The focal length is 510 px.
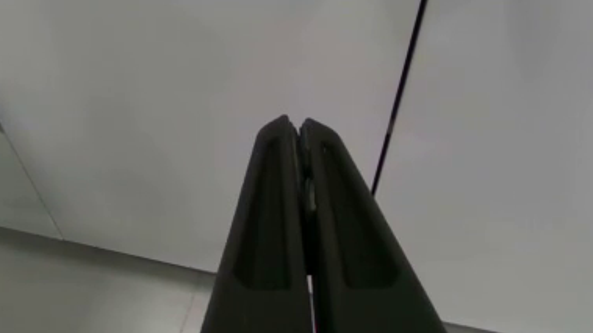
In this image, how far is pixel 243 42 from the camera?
363mm

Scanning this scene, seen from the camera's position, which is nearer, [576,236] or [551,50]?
[551,50]

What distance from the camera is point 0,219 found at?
678mm

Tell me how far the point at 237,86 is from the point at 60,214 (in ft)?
1.186

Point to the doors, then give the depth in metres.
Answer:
(155, 71), 0.404 metres

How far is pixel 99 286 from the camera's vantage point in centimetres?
75.0

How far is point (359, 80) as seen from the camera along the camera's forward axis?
14.47 inches

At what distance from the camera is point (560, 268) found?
0.499 meters

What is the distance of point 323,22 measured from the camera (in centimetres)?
33.6

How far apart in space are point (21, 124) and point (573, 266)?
21.47 inches

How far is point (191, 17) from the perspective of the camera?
0.357 m

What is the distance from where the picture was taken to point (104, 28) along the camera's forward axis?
0.381 metres

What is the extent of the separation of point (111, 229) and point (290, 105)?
1.106ft

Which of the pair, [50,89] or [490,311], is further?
[490,311]

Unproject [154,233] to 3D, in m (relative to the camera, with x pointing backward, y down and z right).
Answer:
(-0.609, 0.080, -0.169)

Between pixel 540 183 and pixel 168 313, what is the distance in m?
0.524

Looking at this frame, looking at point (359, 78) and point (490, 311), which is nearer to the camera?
point (359, 78)

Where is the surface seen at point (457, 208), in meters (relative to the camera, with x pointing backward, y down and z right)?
(-0.455, 0.036, 0.138)
